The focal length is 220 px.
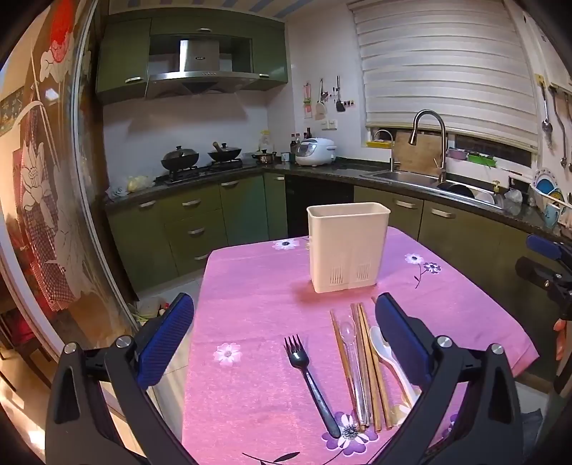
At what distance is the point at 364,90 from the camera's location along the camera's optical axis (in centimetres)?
141.0

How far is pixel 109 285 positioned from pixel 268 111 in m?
2.204

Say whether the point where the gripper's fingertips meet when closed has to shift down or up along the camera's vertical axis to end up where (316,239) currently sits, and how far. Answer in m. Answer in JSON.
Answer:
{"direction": "up", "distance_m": 0.027}

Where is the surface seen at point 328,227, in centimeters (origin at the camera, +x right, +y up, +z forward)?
(7.2, 1.2, 35.0)

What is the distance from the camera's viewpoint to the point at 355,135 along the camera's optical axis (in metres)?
1.576

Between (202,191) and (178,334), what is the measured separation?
1555 mm

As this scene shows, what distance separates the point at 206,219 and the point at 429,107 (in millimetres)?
1821

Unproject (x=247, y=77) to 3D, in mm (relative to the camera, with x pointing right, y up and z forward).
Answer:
(-300, 1295, 1462)

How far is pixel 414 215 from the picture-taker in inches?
34.76

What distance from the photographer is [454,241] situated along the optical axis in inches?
29.36

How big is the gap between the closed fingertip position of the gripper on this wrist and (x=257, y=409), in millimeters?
194

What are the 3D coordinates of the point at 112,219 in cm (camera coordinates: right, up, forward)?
(-113.4, 10.2, 113.1)

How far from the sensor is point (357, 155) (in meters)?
1.632

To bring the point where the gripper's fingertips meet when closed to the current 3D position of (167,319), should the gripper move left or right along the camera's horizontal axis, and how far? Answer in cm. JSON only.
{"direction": "left", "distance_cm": 5.2}

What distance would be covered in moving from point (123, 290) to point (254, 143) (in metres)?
1.871

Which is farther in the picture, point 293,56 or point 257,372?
point 293,56

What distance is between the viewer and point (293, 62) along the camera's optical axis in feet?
5.501

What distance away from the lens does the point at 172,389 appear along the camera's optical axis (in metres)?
0.697

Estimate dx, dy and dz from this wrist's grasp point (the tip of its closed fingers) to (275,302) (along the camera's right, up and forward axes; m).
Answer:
(-0.016, -0.091, 0.265)

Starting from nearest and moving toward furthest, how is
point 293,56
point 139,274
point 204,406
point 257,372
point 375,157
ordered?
1. point 204,406
2. point 257,372
3. point 139,274
4. point 375,157
5. point 293,56

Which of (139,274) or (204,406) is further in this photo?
(139,274)

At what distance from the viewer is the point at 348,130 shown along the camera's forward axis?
161.8cm

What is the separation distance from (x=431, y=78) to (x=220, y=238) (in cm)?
201.2

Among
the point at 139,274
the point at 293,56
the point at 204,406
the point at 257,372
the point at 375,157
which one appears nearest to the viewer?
the point at 204,406

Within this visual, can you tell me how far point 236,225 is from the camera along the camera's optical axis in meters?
1.764

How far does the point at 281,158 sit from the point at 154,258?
60.56 inches

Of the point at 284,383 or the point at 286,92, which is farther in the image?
the point at 286,92
